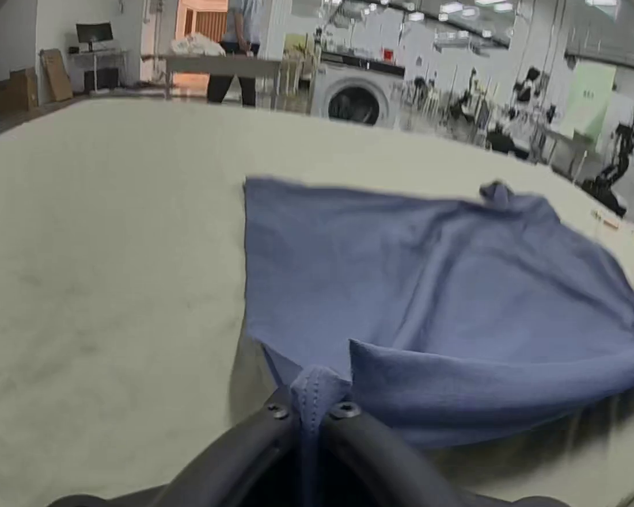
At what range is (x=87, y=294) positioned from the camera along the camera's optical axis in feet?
0.788

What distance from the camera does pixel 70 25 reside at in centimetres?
349.7

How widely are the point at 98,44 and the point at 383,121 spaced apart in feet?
17.434

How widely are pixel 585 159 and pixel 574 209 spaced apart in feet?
16.405

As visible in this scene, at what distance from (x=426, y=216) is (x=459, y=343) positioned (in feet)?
0.754

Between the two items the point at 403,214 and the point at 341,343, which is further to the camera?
the point at 403,214

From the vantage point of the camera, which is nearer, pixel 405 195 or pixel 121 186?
pixel 121 186

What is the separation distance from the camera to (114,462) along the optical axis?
14.3 centimetres

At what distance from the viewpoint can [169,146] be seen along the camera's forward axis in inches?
22.92

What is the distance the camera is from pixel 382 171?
65.4 cm

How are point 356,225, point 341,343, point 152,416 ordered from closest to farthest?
point 152,416, point 341,343, point 356,225

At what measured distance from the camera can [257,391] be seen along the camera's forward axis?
0.210 metres

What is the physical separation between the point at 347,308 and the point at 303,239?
112 mm

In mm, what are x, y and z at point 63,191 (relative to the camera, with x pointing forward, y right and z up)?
(370, -364, 88)

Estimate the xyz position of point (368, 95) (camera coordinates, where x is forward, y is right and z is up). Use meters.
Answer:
(2.049, 0.354, 1.077)

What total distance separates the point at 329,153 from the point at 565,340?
567 millimetres

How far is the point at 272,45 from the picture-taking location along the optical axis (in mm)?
6108

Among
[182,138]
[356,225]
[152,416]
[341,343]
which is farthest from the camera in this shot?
[182,138]

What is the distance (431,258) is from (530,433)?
22.2 centimetres

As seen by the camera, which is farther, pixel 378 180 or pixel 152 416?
pixel 378 180

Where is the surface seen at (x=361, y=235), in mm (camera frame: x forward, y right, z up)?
(403, 55, 23)

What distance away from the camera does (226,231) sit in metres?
0.363

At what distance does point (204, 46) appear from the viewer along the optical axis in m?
1.866
